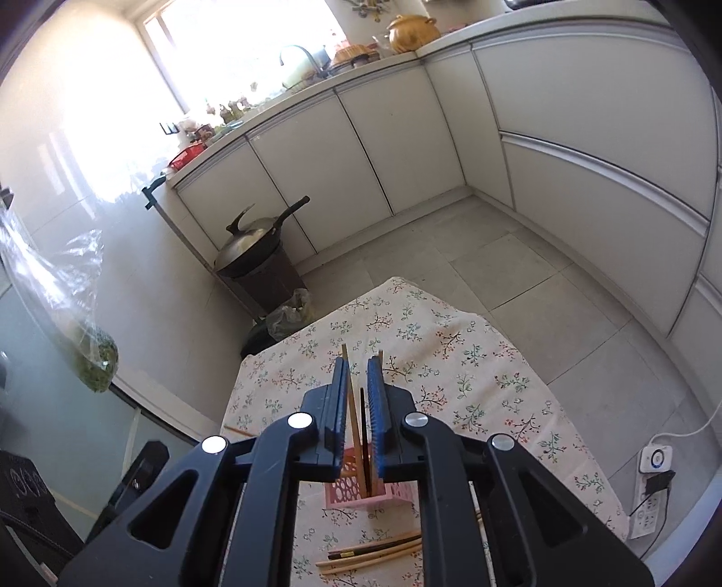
pixel (583, 380) distance from viewpoint = 483 millimeters
distance from camera to pixel (343, 500) = 256 millimeters
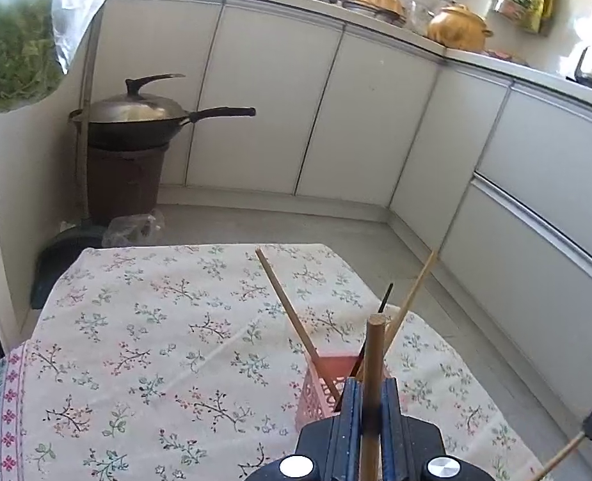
pixel (187, 240) distance from viewpoint = 1198 millimeters
distance from camera to pixel (324, 249) = 735 millimeters
